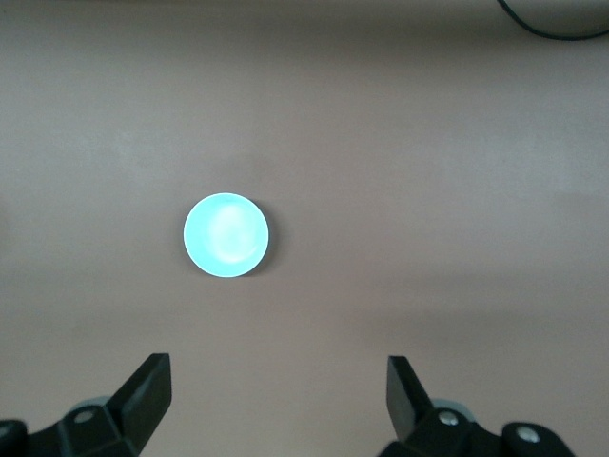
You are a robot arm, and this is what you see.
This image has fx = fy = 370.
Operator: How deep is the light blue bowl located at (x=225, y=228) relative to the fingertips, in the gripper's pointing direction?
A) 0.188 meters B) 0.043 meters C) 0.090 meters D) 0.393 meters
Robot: D
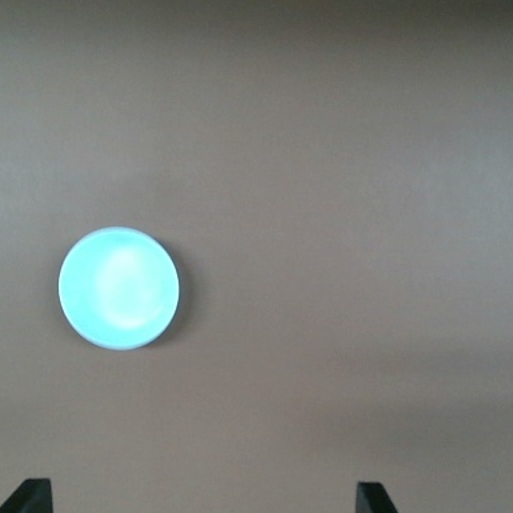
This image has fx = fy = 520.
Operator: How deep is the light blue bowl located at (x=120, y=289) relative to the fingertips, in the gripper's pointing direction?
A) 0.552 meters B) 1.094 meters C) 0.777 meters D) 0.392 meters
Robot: D
